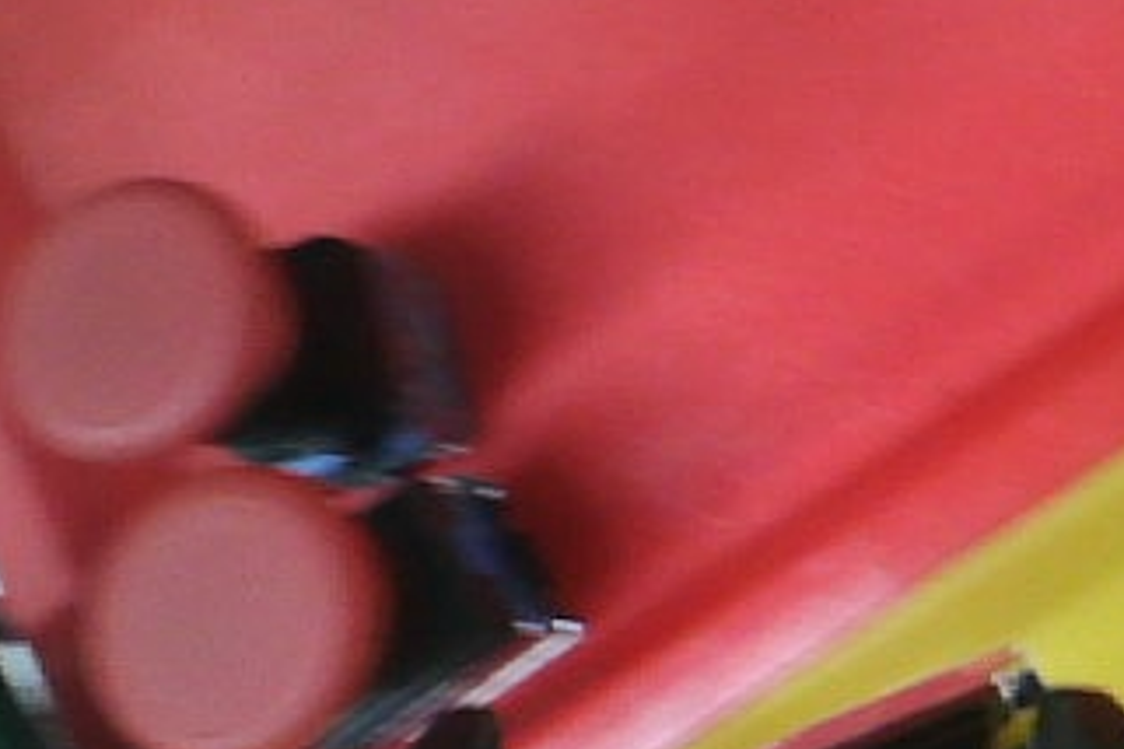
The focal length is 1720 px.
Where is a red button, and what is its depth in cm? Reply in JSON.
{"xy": [239, 596], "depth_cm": 21.8}
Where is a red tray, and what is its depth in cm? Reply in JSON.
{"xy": [894, 19], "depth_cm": 29.0}
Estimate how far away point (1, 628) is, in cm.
25.0
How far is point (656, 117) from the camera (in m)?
0.298
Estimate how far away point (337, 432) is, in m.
0.265
